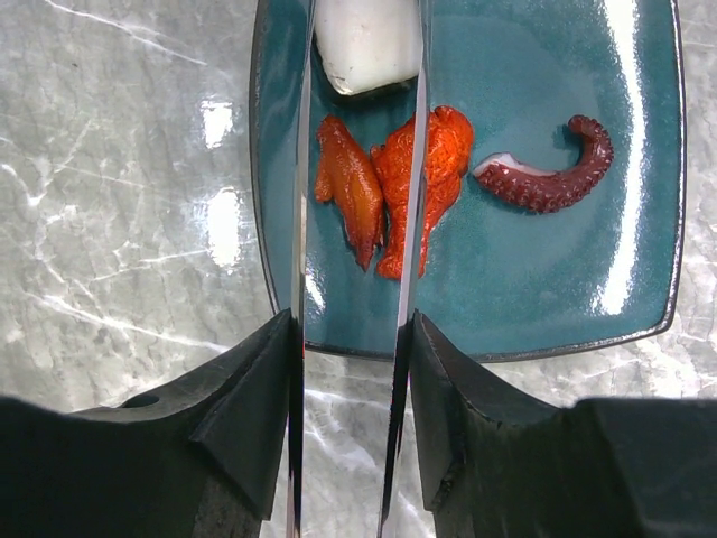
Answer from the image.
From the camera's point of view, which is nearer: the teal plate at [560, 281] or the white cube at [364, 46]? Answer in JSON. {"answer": "white cube"}
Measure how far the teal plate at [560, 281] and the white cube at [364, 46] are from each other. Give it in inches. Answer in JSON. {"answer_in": 5.0}
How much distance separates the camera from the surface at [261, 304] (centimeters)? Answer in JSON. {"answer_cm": 20.8}
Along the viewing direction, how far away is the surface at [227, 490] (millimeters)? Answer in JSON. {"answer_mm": 68}
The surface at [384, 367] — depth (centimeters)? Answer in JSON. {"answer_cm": 21.1}
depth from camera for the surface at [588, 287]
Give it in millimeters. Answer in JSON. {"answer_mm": 192}
